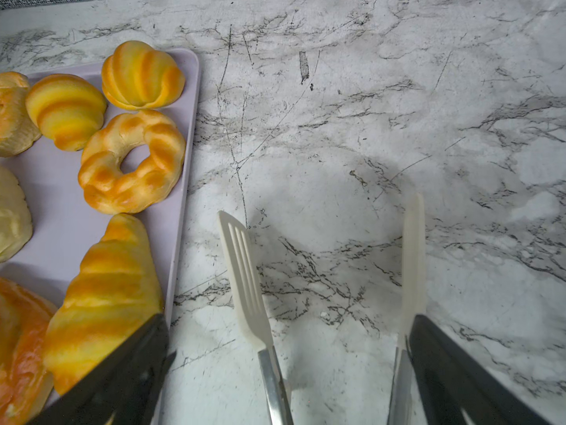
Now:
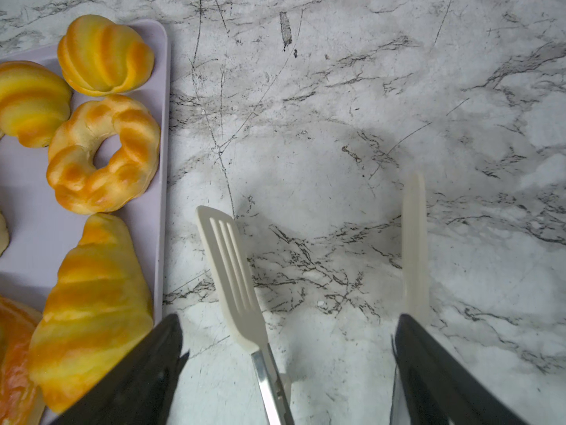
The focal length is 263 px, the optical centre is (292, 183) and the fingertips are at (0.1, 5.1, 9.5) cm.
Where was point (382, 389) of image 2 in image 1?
[379, 402]
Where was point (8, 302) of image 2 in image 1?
[25, 291]
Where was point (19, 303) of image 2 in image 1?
[35, 293]
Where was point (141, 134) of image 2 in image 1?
[169, 145]
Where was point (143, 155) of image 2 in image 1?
[169, 163]
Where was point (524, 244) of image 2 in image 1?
[515, 271]
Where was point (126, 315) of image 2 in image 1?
[141, 308]
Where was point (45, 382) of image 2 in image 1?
[59, 366]
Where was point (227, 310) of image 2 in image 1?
[240, 307]
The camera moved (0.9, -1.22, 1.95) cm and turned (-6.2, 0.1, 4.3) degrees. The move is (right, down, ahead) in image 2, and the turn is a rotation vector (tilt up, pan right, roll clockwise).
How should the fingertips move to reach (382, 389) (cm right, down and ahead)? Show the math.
Match in image 1: (379, 402)
Lens distortion: small
Corrected for the turn = (379, 402) rotated by (6.2, -0.1, -4.3) degrees = (386, 351)
Shift in y = 351 - 389 = -38 px
Pixels from centre = 351 - 183 = 168 px
Depth = (focal length · move down - pixels from centre · move ahead) / shift = (263 · (-1.22) - 168 · 1.95) / (-38) = (-320.86 - 327.6) / (-38) = -648.46 / (-38) = 17.1 cm
Right of the camera ≈ 5.9 cm
Down from the camera ≈ 12.5 cm
From the fingertips = (right, down, depth) - fingertips = (5.9, 12.5, 17.1) - (0.1, 5.1, 9.5) = (5.8, 7.4, 7.6) cm
Between the fingers? no
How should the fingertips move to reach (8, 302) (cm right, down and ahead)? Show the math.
Match in image 1: (25, 291)
Lens distortion: small
Corrected for the turn = (25, 291) rotated by (6.2, -0.1, -4.3) degrees = (42, 278)
Shift in x = 42 - 8 = 34 px
Pixels from centre = 42 - 292 = -250 px
Depth = (focal length · move right - pixels from centre · move ahead) / shift = (263 · 0.9 - (-250) · 1.95) / 34 = (236.7 - (-487.5)) / 34 = 724.2 / 34 = 21.3 cm
Right of the camera ≈ -23.1 cm
Down from the camera ≈ 9.0 cm
From the fingertips = (right, down, depth) - fingertips = (-23.1, 9.0, 21.3) - (0.1, 5.1, 9.5) = (-23.2, 3.9, 11.8) cm
Between the fingers? no
